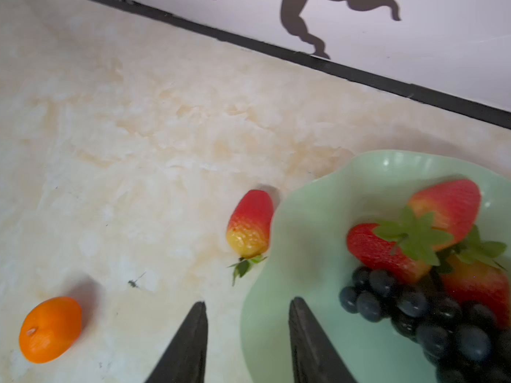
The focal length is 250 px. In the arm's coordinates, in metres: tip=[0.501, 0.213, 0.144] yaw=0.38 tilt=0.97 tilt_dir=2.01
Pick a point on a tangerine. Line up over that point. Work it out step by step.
Tangerine: pixel (51, 327)
Going straight down, the gripper lands at: (254, 312)
Offset right in the image ≈ -0.157 m
Offset up in the image ≈ -0.008 m
Image right, in the arm's axes = (cos(yaw), sin(yaw)) = (cos(0.38), sin(0.38)) = (0.929, 0.371)
Image up, in the arm's axes = (-sin(yaw), cos(yaw)) = (-0.371, 0.929)
Move = offset right × image right + offset up × image up = -0.157 × (0.929, 0.371) + (-0.008) × (-0.371, 0.929) = (-0.143, -0.066) m
Target = tip + move = (0.501, 0.213) + (-0.143, -0.066) = (0.358, 0.147) m
Distance to move = √((-0.143)² + (-0.066)²) = 0.157 m
Lined up before moving (within 0.02 m)? 0.157 ≥ 0.02, so no
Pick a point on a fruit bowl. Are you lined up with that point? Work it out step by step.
Fruit bowl: pixel (312, 271)
Going straight down, the gripper lands at: (254, 312)
Offset right in the image ≈ 0.045 m
Offset up in the image ≈ 0.026 m
Image right, in the arm's axes = (cos(yaw), sin(yaw)) = (cos(0.38), sin(0.38)) = (0.929, 0.371)
Image up, in the arm's axes = (-sin(yaw), cos(yaw)) = (-0.371, 0.929)
Move = offset right × image right + offset up × image up = 0.045 × (0.929, 0.371) + 0.026 × (-0.371, 0.929) = (0.032, 0.041) m
Target = tip + move = (0.501, 0.213) + (0.032, 0.041) = (0.533, 0.254) m
Distance to move = √(0.032² + 0.041²) = 0.052 m
Lined up (within 0.02 m)? 0.052 ≥ 0.02, so no
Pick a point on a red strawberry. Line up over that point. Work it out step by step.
Red strawberry: pixel (368, 247)
Going straight down, the gripper lands at: (254, 312)
Offset right in the image ≈ 0.088 m
Offset up in the image ≈ 0.040 m
Image right, in the arm's axes = (cos(yaw), sin(yaw)) = (cos(0.38), sin(0.38)) = (0.929, 0.371)
Image up, in the arm's axes = (-sin(yaw), cos(yaw)) = (-0.371, 0.929)
Move = offset right × image right + offset up × image up = 0.088 × (0.929, 0.371) + 0.040 × (-0.371, 0.929) = (0.067, 0.070) m
Target = tip + move = (0.501, 0.213) + (0.067, 0.070) = (0.568, 0.283) m
Distance to move = √(0.067² + 0.070²) = 0.097 m
Lined up before moving (within 0.02 m)? 0.097 ≥ 0.02, so no
